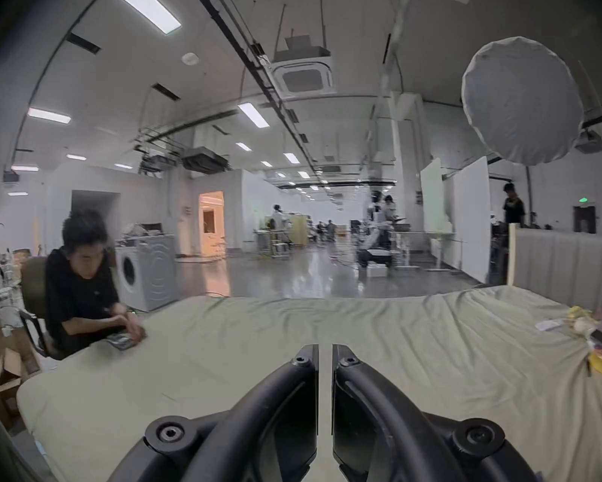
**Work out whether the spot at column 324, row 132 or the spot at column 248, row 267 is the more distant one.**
Looks like the spot at column 324, row 132.

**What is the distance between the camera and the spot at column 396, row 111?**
I'd estimate 13.0 ft.

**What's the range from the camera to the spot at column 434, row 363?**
That's 1.4 ft.

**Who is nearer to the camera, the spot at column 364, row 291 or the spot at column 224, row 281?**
It's the spot at column 364, row 291.

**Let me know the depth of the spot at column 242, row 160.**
Its depth is about 24.8 ft.

